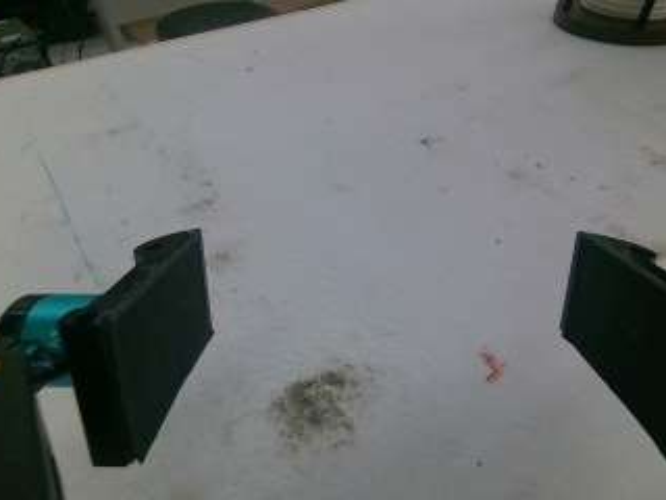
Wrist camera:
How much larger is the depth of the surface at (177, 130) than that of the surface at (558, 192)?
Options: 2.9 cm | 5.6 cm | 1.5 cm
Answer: 5.6 cm
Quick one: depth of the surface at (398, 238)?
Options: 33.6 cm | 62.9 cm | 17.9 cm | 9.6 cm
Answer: 17.9 cm
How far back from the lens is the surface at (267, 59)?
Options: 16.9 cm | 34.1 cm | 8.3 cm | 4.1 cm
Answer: 34.1 cm
